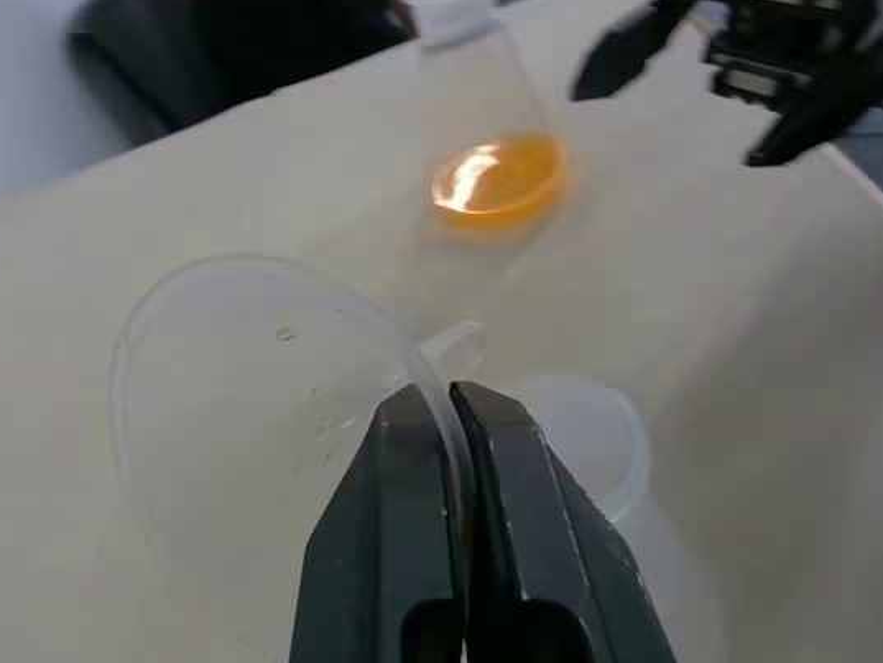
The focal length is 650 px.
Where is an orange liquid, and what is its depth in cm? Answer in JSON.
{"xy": [472, 190], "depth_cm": 46.3}
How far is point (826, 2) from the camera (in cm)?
24.0
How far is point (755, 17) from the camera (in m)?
0.261
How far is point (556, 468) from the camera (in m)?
0.071
